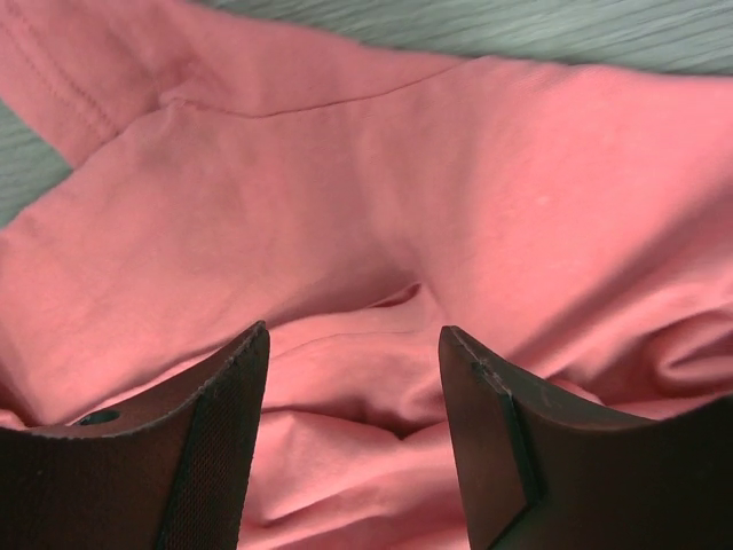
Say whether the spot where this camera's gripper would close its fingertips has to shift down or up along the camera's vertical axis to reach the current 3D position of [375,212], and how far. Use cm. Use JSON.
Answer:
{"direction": "up", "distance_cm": 4.2}

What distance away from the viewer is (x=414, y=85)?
0.473 ft

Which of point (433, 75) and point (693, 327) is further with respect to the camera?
point (693, 327)

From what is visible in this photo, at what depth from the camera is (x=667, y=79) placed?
0.15 m

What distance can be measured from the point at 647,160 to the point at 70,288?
22.3 cm

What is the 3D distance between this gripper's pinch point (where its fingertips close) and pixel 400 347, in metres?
0.04

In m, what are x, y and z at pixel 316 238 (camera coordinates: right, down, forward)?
(-0.019, -0.015, 0.169)

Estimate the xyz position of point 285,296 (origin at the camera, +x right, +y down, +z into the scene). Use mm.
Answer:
(-33, 7, 181)

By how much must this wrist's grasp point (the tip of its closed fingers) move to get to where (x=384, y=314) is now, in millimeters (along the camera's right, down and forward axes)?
(10, -4, 29)

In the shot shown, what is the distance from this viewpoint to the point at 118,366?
194 mm

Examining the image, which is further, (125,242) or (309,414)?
(309,414)

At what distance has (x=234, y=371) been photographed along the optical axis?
0.349 ft

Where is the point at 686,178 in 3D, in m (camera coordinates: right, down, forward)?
(0.119, -0.037, 0.166)

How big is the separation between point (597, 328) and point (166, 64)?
183 mm

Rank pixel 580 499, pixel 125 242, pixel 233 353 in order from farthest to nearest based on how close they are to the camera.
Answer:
pixel 125 242 → pixel 233 353 → pixel 580 499

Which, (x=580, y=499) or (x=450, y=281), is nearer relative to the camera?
(x=580, y=499)

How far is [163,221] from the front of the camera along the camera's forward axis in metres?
0.16

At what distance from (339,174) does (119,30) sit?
0.256 ft

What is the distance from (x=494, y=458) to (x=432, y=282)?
0.319 feet

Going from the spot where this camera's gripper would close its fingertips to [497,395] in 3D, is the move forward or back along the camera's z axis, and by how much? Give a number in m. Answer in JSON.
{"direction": "back", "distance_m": 0.062}

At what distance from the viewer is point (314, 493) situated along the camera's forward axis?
0.640ft

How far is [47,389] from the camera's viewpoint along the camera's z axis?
198 mm

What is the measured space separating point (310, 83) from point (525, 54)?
68mm

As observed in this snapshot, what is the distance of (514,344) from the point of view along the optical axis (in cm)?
20.0

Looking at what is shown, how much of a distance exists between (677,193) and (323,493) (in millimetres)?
188

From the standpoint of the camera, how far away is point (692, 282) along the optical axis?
16.1 centimetres

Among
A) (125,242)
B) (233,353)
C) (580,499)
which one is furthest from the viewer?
(125,242)
